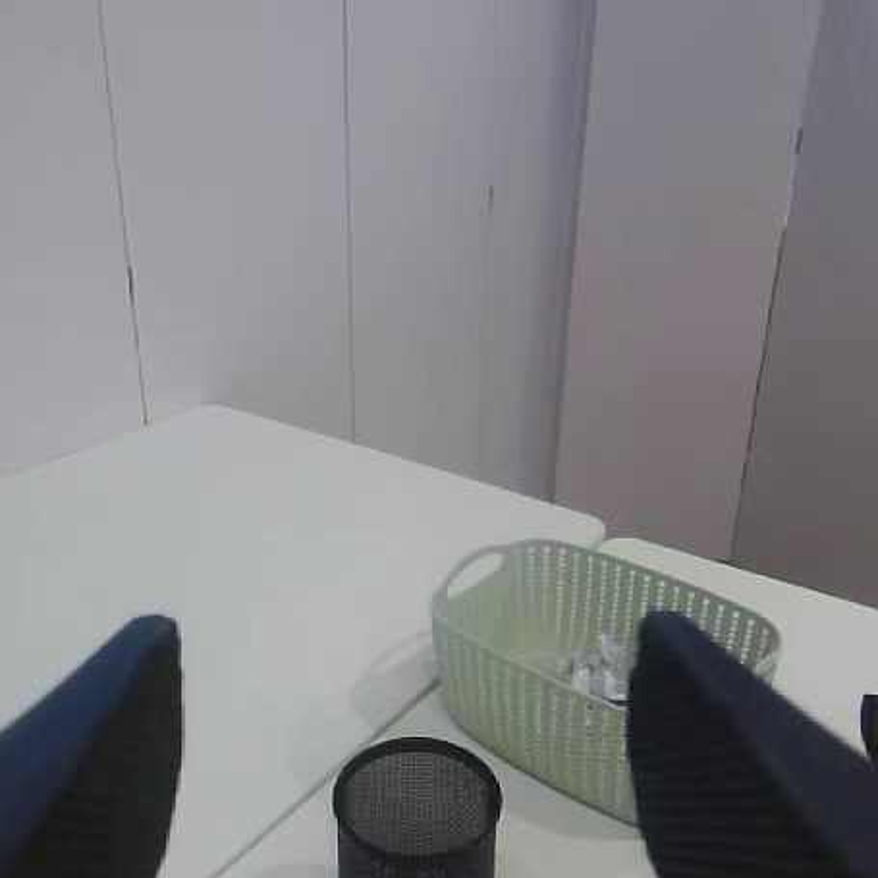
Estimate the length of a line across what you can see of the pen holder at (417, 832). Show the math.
Actual size ≈ 7.9 cm
Opposite edges: (338, 831), (496, 831)
Size in the image = 496 - 338 = 158 px
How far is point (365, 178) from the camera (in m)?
1.508
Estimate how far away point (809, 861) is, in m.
0.073
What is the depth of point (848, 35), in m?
1.744
